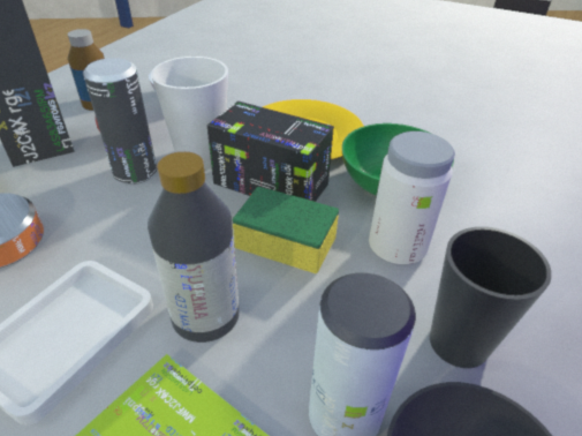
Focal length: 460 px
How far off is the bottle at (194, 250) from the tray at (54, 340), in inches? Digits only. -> 6.6
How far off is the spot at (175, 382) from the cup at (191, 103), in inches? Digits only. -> 11.7
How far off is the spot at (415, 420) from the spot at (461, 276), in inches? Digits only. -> 4.2
